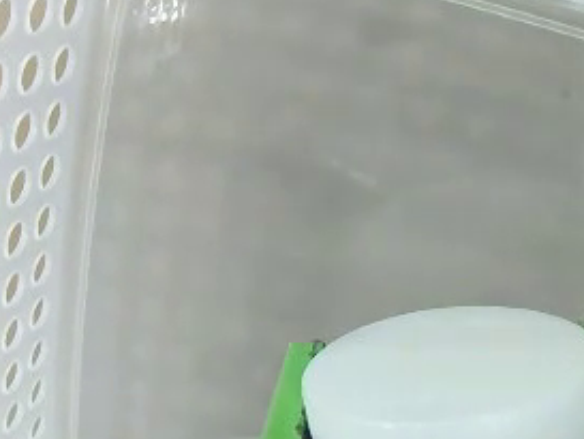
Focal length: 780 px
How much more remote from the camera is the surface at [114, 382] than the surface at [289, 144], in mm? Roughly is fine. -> approximately 32 millimeters
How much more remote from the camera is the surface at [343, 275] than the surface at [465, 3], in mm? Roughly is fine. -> approximately 25 millimeters
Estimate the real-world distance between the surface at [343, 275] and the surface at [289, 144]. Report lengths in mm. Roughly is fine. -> approximately 32 millimeters
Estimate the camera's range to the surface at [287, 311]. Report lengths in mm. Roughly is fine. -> approximately 178 millimeters
